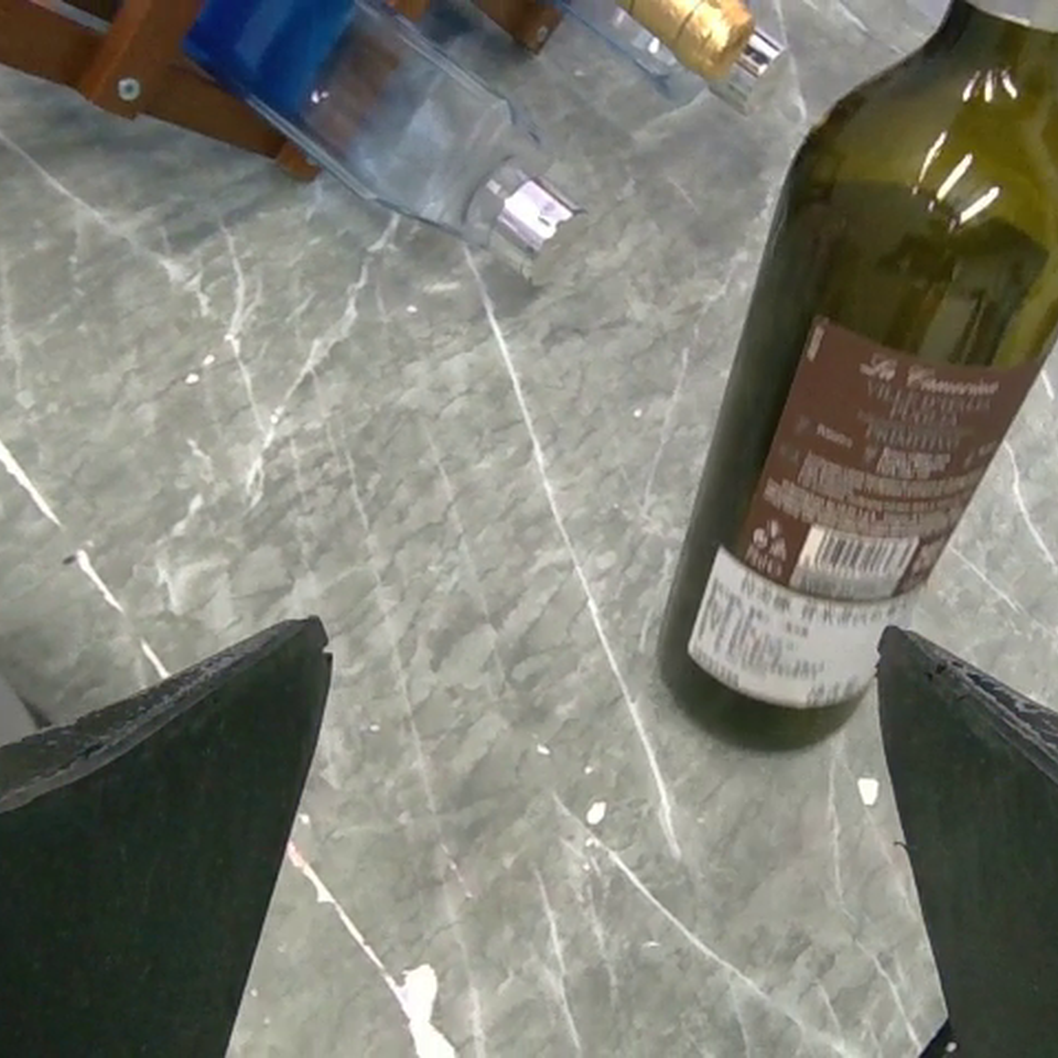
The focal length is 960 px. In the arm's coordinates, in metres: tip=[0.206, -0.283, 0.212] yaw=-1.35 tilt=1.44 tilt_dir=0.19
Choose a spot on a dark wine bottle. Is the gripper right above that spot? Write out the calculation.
Dark wine bottle: at (935, 221)
Going straight down, the gripper lands at: (460, 887)
Gap right in the picture ≈ 0.062 m
Gap up in the picture ≈ 0.095 m
Picture right, in the arm's axes = (cos(yaw), sin(yaw)) = (cos(-1.35), sin(-1.35)) = (0.219, -0.976)
Picture up, in the arm's axes = (-sin(yaw), cos(yaw)) = (0.976, 0.219)
Move = gap right × picture right + gap up × picture up = 0.062 × (0.219, -0.976) + 0.095 × (0.976, 0.219) = (0.106, -0.040) m
Target = tip + move = (0.206, -0.283) + (0.106, -0.040) = (0.312, -0.323) m
Distance to move = √(0.106² + (-0.040)²) = 0.113 m
Lined up (within 0.02 m)? 0.113 ≥ 0.02, so no
